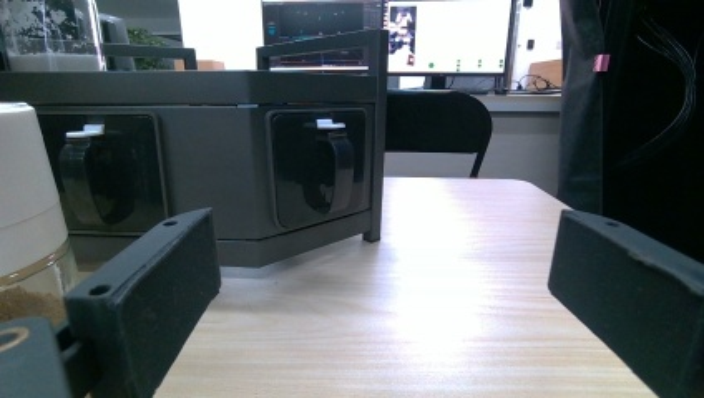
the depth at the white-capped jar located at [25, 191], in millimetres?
The white-capped jar located at [25, 191] sits about 103 millimetres away.
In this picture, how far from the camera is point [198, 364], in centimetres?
14.6 centimetres or so.
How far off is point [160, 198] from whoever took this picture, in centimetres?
The camera is 19.7 centimetres from point [160, 198].
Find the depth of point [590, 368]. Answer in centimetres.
The camera is 14.6 centimetres from point [590, 368].
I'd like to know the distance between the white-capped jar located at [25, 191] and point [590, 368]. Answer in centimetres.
That's roughly 20.8 centimetres.
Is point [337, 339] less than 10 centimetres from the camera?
No
